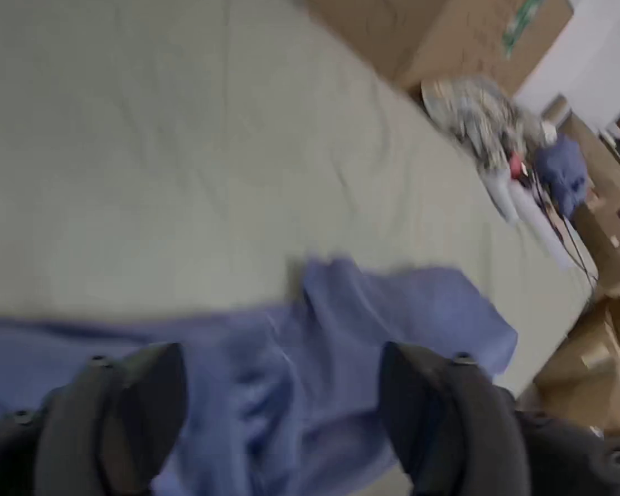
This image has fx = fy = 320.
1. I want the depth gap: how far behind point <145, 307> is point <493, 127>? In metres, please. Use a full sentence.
Point <493, 127> sits deeper in the scene than point <145, 307>, by 0.454 metres.
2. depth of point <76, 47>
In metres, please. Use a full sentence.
In camera coordinates, point <76, 47> has a depth of 0.288 metres.
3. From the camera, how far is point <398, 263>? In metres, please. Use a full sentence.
Measured from the camera, point <398, 263> is 0.335 metres away.
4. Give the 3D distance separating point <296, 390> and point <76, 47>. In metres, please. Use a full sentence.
The distance from point <296, 390> to point <76, 47> is 0.485 metres.
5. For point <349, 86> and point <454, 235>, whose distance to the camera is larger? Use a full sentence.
Of point <349, 86> and point <454, 235>, the more distant from the viewpoint is point <349, 86>.
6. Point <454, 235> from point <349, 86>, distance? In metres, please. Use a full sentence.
The distance separating point <454, 235> and point <349, 86> is roughly 0.329 metres.
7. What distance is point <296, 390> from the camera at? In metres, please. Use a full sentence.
The distance from the camera to point <296, 390> comes out to 0.206 metres.
